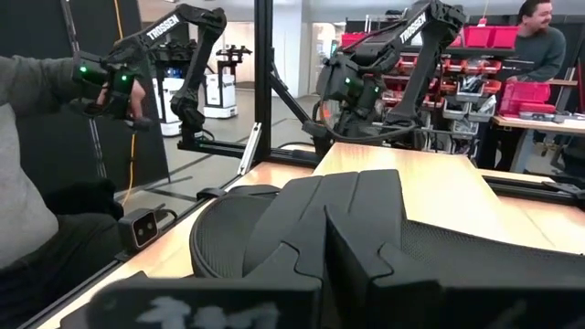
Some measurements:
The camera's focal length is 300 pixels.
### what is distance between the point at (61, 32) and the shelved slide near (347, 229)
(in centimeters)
roughly 210.6 cm

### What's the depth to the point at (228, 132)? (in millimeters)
I'd estimate 3263 mm.

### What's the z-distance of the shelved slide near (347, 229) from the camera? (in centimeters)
It's about 8.1 cm away.

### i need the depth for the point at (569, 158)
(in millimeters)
About 2062 mm from the camera.

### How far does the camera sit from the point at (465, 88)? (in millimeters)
Close to 1738 mm.

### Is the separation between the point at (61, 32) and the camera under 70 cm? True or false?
False.

